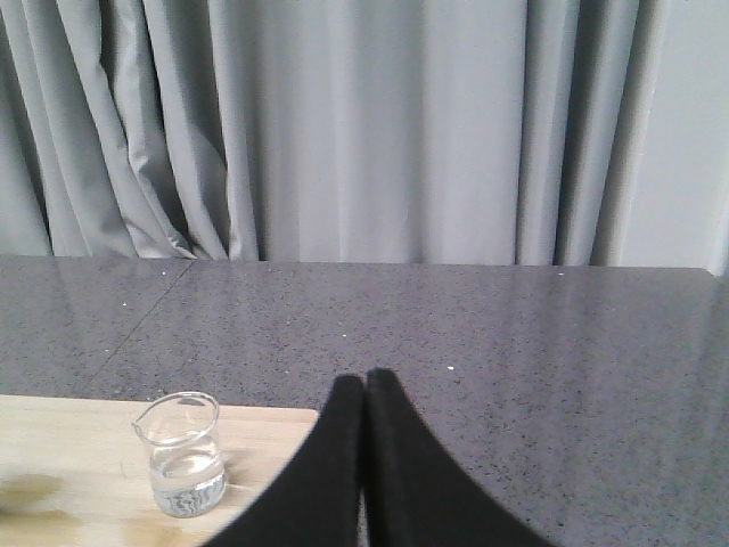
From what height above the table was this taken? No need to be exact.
30 cm
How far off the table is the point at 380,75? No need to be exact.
24 cm
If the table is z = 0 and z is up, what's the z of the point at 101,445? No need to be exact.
2 cm
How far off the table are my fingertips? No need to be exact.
23 cm
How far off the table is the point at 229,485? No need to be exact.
2 cm
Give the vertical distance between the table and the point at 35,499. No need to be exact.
2 cm
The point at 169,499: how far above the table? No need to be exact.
3 cm
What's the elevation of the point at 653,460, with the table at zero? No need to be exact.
0 cm
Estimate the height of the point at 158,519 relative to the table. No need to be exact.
2 cm
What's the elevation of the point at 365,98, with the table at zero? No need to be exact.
21 cm
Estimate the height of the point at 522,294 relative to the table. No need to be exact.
0 cm
